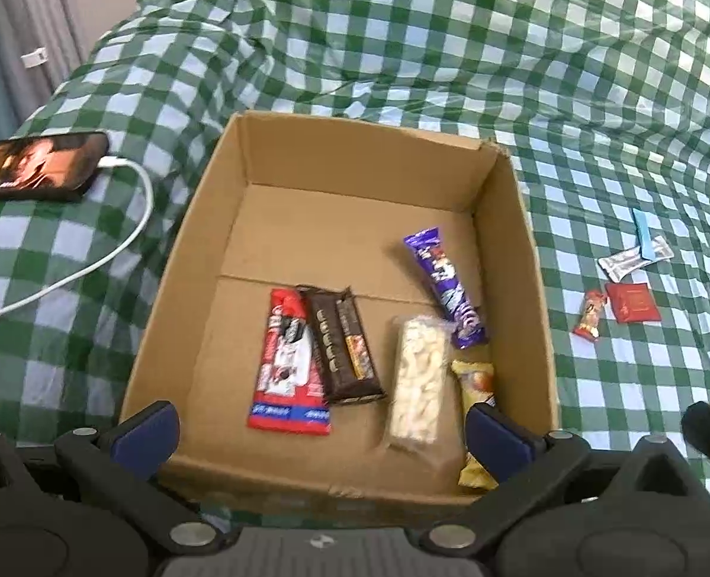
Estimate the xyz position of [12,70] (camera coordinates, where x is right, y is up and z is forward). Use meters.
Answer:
(-0.628, 0.416, 0.558)

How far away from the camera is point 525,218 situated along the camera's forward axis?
37.0cm

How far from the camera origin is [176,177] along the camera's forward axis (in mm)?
426

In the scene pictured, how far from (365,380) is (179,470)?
170 millimetres

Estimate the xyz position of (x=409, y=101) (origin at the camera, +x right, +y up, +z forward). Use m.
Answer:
(0.088, 0.292, 0.642)

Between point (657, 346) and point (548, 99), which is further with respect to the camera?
point (548, 99)

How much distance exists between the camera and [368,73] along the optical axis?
64.2 centimetres

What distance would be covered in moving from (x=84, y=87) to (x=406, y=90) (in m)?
0.469

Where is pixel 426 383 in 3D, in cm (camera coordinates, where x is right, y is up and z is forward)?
(5.9, -7.7, 35.2)

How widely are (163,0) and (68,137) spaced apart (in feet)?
1.155

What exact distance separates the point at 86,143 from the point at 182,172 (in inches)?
4.94

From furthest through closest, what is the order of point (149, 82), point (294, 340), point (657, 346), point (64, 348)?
point (657, 346), point (149, 82), point (294, 340), point (64, 348)

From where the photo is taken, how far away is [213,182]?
0.376 meters

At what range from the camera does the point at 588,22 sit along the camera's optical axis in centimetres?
53.5

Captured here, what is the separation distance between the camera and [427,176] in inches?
18.29

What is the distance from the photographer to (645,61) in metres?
0.554

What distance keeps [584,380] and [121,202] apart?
1.610 feet

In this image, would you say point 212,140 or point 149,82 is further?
point 212,140

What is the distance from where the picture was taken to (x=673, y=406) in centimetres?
40.4

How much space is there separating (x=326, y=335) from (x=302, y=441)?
9.2 cm

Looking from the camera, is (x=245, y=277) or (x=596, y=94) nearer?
(x=245, y=277)

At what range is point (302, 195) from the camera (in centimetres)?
49.3

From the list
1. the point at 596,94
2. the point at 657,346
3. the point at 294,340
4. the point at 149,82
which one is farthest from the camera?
the point at 596,94
